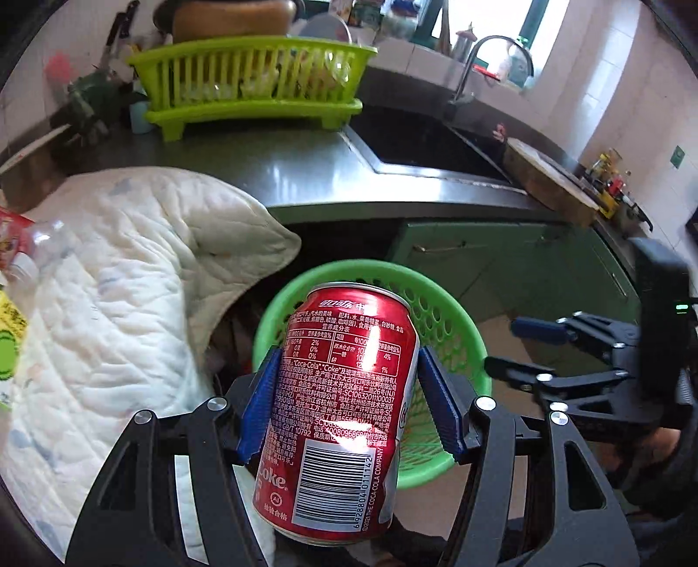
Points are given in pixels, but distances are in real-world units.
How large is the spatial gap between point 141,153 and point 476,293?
91.1 centimetres

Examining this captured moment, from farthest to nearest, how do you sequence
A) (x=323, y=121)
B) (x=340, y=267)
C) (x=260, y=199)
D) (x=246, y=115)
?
(x=323, y=121) → (x=246, y=115) → (x=340, y=267) → (x=260, y=199)

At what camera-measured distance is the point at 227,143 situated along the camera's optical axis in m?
0.357

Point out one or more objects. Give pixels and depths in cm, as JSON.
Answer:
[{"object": "red can", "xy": [340, 405], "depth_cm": 8.6}, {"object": "worktop", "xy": [279, 161], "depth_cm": 34.7}]

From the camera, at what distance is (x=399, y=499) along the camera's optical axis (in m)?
0.694

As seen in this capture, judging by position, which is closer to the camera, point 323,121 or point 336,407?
point 336,407

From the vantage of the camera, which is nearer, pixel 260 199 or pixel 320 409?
pixel 320 409

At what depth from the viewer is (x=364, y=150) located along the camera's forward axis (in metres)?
0.419

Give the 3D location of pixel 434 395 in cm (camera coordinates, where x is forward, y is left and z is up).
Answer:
(9.3, -3.2, -4.3)

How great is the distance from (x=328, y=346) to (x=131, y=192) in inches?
12.81

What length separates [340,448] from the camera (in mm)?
79

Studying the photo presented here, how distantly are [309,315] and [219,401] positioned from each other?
0.052 meters

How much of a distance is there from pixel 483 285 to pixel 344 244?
0.535 m

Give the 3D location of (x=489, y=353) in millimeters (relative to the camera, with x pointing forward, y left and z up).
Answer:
(1119, -655, -334)

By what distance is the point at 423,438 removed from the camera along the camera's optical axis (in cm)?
29.8

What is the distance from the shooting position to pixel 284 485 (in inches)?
2.90

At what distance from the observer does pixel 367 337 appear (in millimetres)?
100

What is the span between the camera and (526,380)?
0.134 metres
